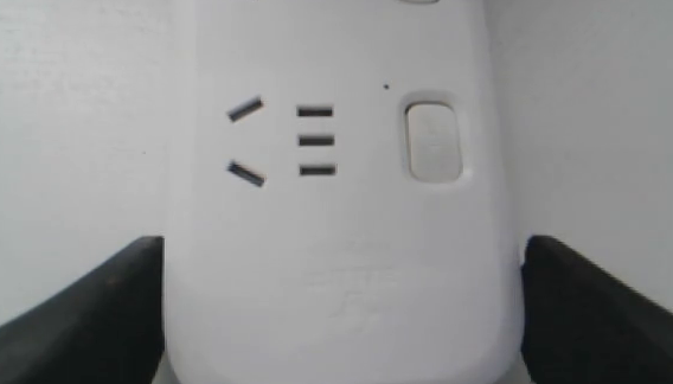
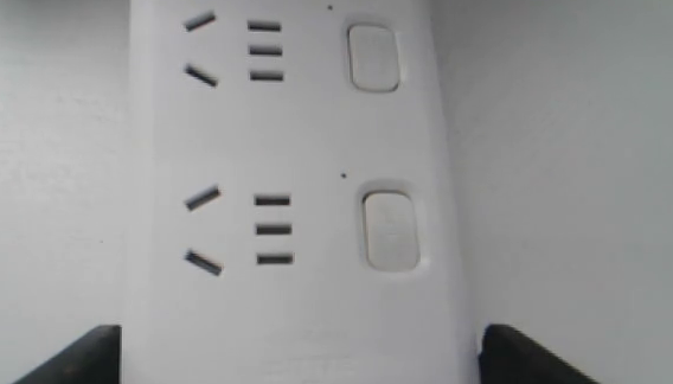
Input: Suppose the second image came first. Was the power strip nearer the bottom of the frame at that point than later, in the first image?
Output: Yes
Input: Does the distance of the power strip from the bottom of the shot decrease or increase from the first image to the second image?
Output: Decrease
